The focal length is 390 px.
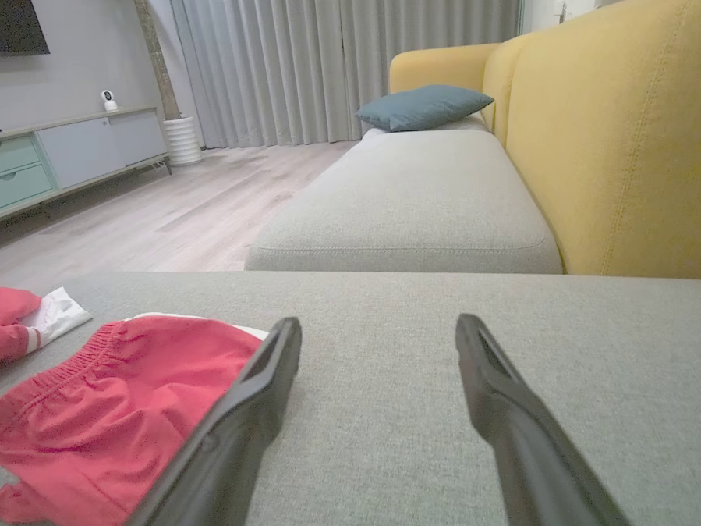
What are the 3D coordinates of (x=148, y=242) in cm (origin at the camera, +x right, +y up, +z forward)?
(-91.4, 9.0, 179.9)

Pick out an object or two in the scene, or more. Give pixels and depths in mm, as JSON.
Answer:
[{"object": "low cabinet", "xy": [13, 173], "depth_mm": 2023}, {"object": "grey wall", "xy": [76, 55], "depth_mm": 2739}, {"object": "yellow backrest", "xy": [693, 140], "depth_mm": 420}, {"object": "teal cushion", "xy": [424, 106], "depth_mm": 1630}]

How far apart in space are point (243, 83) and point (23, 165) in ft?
7.325

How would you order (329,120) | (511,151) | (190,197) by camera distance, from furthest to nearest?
(329,120) → (190,197) → (511,151)

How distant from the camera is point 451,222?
0.656 m

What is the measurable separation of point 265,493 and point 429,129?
163.7 cm

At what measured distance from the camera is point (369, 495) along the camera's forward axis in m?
0.208

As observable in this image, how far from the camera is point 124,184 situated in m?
3.015

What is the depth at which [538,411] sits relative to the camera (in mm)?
71

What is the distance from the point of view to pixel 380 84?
11.728 ft

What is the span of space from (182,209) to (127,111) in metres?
1.048

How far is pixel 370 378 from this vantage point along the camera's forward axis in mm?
289

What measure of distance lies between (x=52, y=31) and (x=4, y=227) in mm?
1290

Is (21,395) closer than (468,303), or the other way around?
(21,395)

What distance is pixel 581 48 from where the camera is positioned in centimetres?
64.6

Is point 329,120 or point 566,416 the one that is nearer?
point 566,416

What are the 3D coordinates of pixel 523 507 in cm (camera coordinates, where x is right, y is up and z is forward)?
(2.9, -4.2, 6.0)

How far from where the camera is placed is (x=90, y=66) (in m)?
2.836
